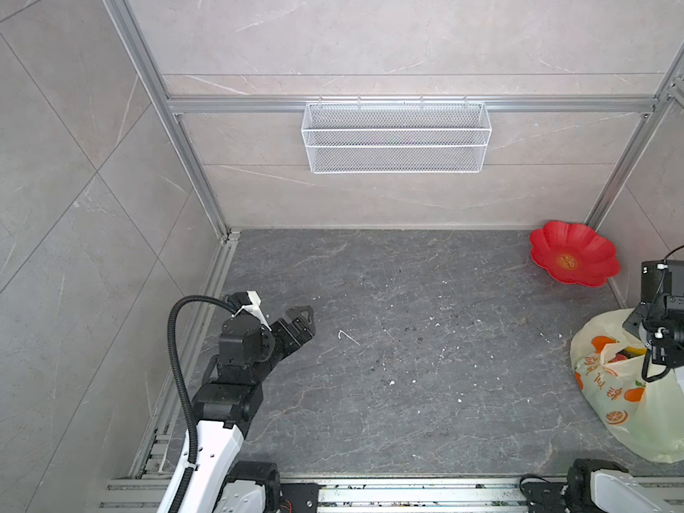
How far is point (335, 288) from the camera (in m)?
1.091
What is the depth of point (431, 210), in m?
1.216
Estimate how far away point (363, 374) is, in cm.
92.4
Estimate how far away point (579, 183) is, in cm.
114.2
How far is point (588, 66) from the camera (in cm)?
88.6
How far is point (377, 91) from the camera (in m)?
0.925
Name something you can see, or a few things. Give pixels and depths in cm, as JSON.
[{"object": "red flower-shaped plastic bowl", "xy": [571, 253], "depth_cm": 116.8}, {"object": "white wire mesh basket", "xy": [419, 142], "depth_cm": 95.7}]
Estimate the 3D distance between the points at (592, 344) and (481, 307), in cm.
28.1
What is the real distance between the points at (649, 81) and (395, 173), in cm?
65.5
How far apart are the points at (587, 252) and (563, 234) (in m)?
0.086
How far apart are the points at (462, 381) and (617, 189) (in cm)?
72.9
